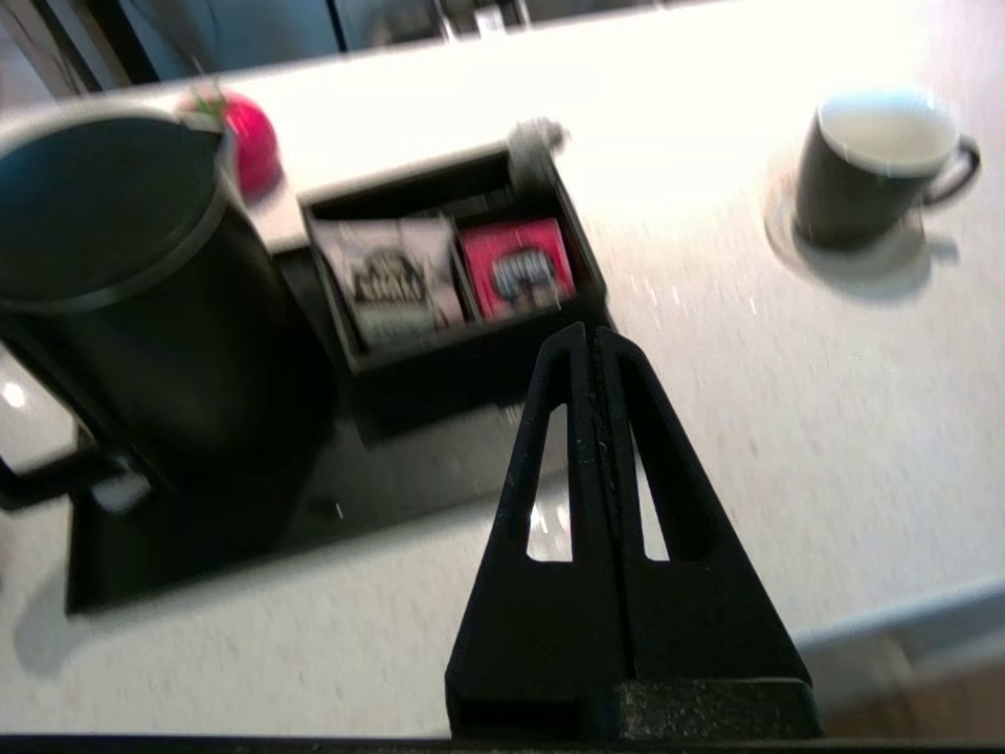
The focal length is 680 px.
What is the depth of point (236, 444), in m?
0.393
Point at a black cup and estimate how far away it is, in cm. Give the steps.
Pixel: (881, 142)
Endpoints: (837, 96), (902, 217)
Size in the image = √((902 - 837)² + (217 - 96)²) = 137 px
Actual size ≈ 9.3 cm
Depth = focal length · actual size / size in the image = 680 · 9.3 / 137 = 46.2 cm
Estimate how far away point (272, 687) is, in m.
0.370
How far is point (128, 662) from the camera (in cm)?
37.8
